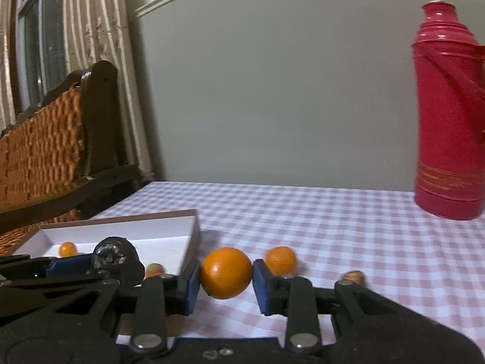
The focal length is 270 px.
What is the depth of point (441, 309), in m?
0.181
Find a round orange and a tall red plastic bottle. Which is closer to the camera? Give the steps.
Round orange: pixel (226, 274), depth: about 13.3 cm
Tall red plastic bottle: pixel (447, 190), depth: about 31.8 cm
Depths: 13.3 < 31.8
Closer: round orange
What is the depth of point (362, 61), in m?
0.430
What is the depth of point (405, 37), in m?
0.360
